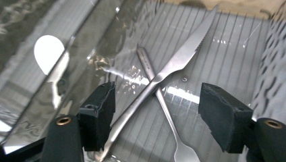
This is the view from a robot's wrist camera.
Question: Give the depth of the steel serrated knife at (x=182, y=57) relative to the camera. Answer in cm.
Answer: Around 18.5 centimetres

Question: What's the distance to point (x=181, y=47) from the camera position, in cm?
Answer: Around 19.1 centimetres

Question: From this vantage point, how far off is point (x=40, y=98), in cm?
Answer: Around 12.2 centimetres

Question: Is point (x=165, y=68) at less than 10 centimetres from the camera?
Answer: Nope

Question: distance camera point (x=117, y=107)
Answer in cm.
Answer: Around 18.2 centimetres

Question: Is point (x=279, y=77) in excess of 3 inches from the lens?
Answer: Yep

